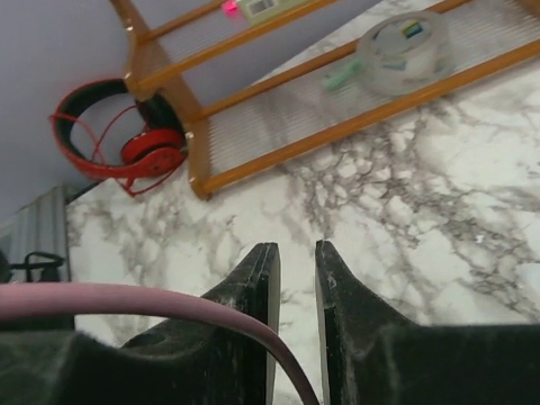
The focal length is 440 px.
Prompt: If the robot was trying to centre the tape roll, did its aim overshoot to the left?
Response: yes

Prompt: Suppose a hand presses on the camera-view right side of the tape roll and shoves it sideways; will the tape roll go away from the gripper or toward the gripper?
Response: toward the gripper

